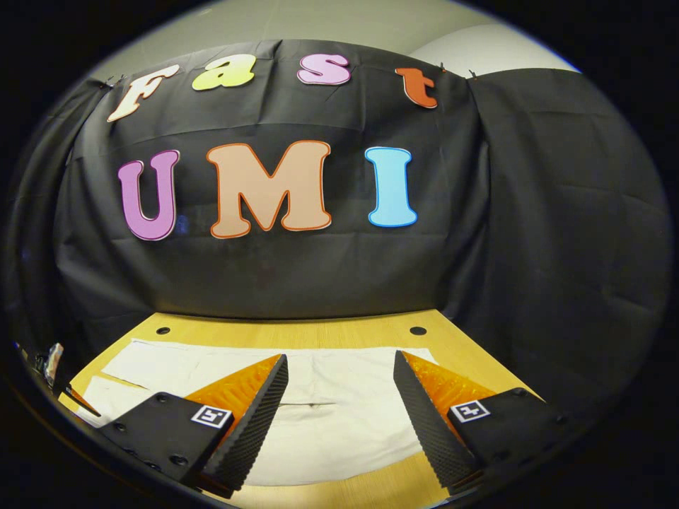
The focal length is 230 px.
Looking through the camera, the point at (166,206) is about 49.6 cm away.
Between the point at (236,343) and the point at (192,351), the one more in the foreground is the point at (192,351).
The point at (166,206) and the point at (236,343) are 48.8 cm apart.
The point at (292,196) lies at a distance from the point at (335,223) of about 14.9 cm.
